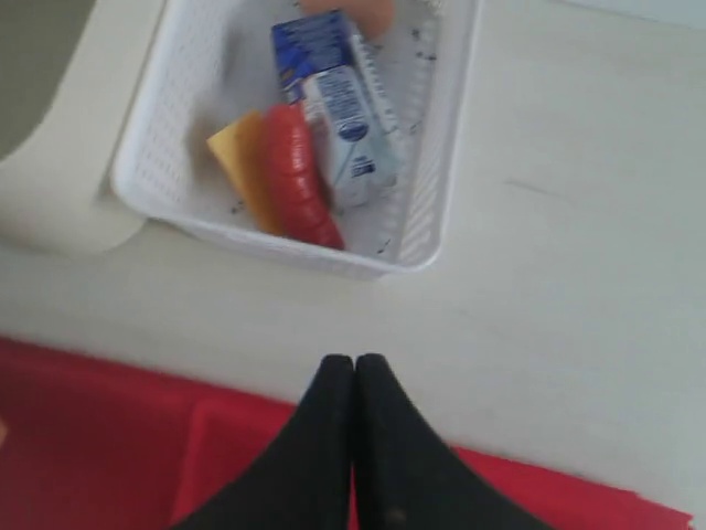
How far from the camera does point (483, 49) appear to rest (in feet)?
1.199

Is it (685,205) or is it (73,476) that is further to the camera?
(685,205)

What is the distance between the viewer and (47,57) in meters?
0.342

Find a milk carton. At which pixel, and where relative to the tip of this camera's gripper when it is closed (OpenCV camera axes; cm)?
[337, 105], offset (-0.9, -10.7, 16.9)

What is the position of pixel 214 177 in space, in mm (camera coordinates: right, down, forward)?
(-82, -40, 325)

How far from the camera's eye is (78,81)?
0.641ft

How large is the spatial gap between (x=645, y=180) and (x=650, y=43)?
0.329ft

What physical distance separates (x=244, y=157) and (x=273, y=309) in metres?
0.089

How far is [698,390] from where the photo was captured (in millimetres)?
317

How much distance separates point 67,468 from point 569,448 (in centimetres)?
27.0

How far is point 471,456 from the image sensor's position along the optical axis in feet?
0.974

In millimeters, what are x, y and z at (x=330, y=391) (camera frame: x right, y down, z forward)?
(-4, 26, 97)

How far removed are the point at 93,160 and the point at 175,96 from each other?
0.219ft

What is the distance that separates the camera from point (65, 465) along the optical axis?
28.7 cm

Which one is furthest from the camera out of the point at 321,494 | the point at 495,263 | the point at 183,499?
the point at 495,263

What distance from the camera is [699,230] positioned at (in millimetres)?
341

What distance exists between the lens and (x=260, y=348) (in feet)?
1.019

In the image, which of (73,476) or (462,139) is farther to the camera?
(462,139)
